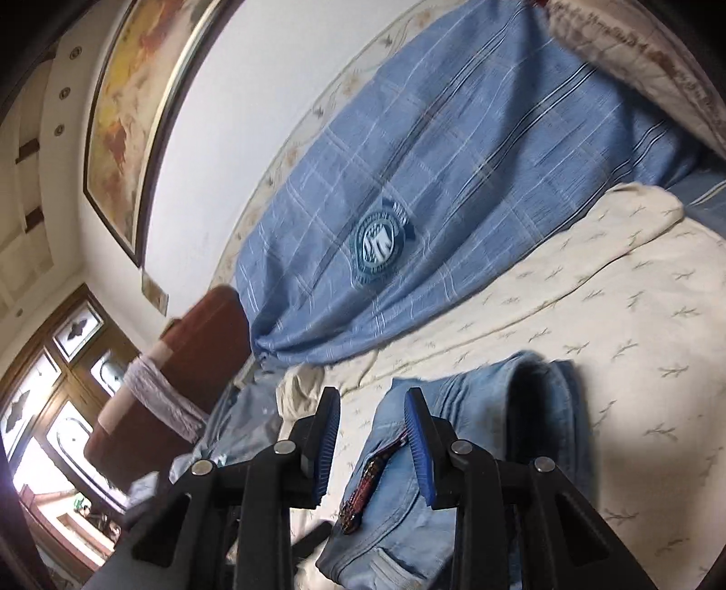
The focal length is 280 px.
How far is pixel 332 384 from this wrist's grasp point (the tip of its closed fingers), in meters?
0.485

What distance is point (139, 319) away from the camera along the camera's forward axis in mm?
1928

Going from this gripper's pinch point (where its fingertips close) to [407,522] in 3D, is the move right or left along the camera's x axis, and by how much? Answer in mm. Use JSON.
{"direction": "right", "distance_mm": 26}

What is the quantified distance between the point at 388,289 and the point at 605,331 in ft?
1.266

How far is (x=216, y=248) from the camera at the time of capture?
44.28 inches

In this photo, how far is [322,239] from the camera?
1.902 feet

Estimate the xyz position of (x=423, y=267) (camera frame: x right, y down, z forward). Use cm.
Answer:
(9.3, -8.7, 45.8)

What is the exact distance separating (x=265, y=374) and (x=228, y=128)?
34.80 inches

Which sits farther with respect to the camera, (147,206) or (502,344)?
(147,206)

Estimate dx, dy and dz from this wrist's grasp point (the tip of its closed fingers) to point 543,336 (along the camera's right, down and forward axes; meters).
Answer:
(0.182, -0.018, 0.118)

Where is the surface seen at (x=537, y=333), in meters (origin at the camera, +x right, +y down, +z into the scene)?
(0.181, 0.016, 0.258)

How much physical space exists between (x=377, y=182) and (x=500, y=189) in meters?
0.226

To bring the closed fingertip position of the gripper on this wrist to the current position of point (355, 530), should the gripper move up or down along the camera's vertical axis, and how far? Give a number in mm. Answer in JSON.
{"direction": "down", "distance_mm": 126}

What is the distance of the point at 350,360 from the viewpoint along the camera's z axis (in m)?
0.617

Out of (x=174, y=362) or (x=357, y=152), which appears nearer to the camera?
(x=357, y=152)

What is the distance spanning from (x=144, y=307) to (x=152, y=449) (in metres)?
1.601

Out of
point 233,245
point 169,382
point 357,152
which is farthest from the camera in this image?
point 233,245

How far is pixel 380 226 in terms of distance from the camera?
1.634 ft

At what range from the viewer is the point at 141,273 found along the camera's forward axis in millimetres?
1476

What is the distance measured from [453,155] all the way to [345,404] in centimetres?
48.8

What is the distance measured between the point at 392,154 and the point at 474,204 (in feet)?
0.584

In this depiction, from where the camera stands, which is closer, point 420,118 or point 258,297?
point 420,118

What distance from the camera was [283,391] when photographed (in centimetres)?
59.9

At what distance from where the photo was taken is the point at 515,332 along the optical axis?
29.0 cm

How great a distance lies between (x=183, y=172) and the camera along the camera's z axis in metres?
0.902

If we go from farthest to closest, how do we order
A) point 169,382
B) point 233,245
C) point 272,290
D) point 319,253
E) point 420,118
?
point 233,245 → point 169,382 → point 272,290 → point 319,253 → point 420,118

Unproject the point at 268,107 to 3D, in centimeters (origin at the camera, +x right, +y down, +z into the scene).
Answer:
(-32.5, -69.2, 67.3)
